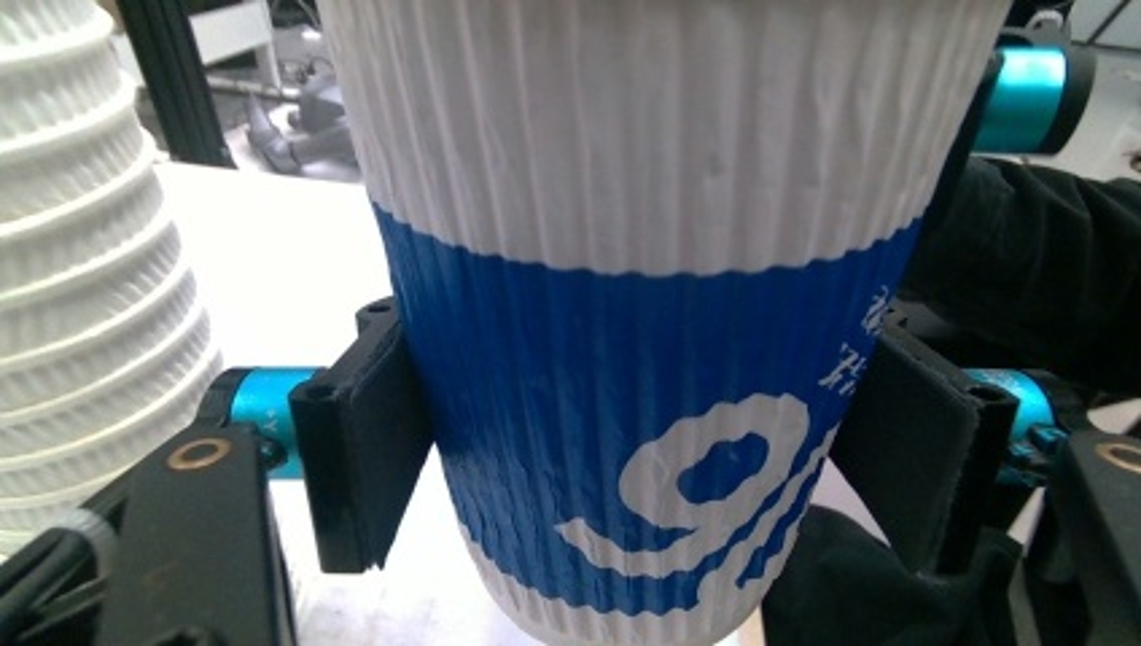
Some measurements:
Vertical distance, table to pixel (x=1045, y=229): 0.16 metres
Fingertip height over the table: 0.20 metres
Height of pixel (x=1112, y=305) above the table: 0.13 metres
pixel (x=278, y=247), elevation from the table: 0.00 metres
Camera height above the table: 0.27 metres
